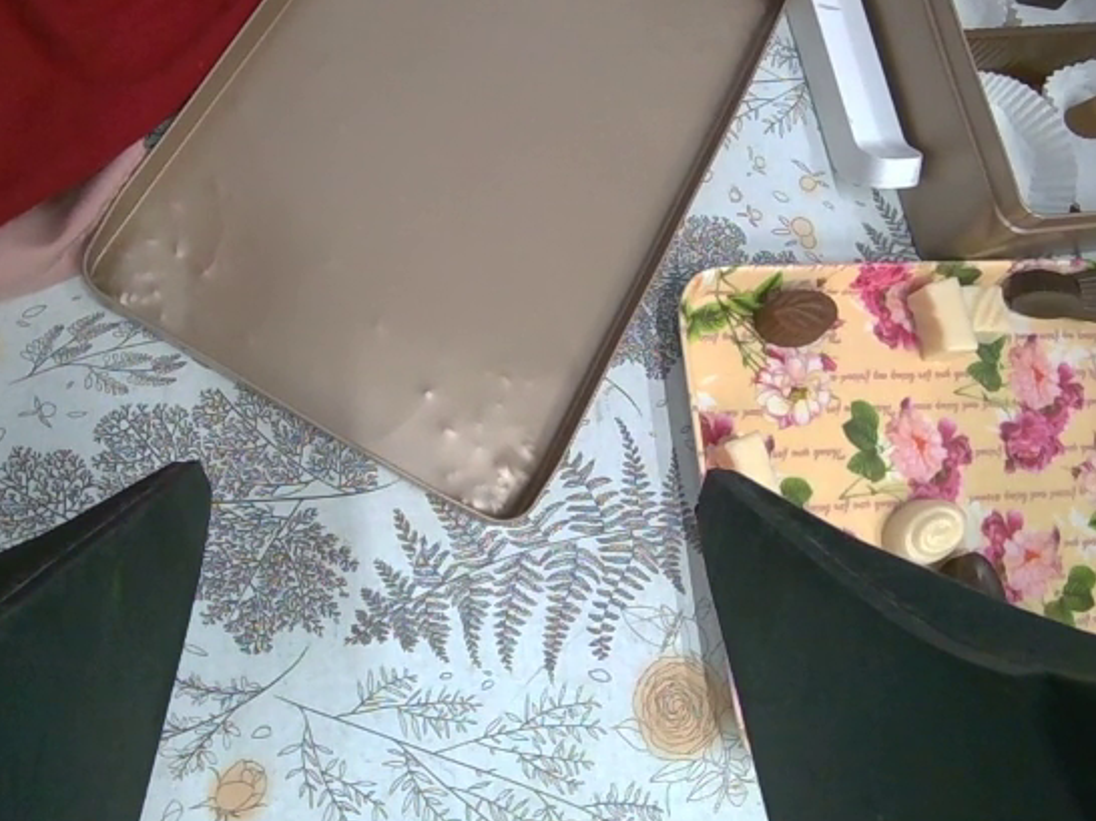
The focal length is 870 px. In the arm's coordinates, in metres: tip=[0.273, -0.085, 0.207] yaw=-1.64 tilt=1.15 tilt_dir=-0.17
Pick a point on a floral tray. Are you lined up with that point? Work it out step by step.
Floral tray: pixel (1024, 430)
Going straight down, the gripper lands at: (361, 552)
Offset right in the picture ≈ 0.312 m
Offset up in the picture ≈ 0.059 m
Picture right, in the arm's axes = (cos(yaw), sin(yaw)) = (cos(-1.64), sin(-1.64)) = (-0.069, -0.998)
Picture up, in the arm's axes = (-sin(yaw), cos(yaw)) = (0.998, -0.069)
Move = offset right * picture right + offset up * picture up = 0.312 * (-0.069, -0.998) + 0.059 * (0.998, -0.069) = (0.037, -0.315) m
Goal = tip + move = (0.273, -0.085) + (0.037, -0.315) = (0.310, -0.400) m
Length of the move = sqrt(0.037^2 + (-0.315)^2) = 0.317 m
Lined up (within 0.02 m)? 0.317 >= 0.02, so no
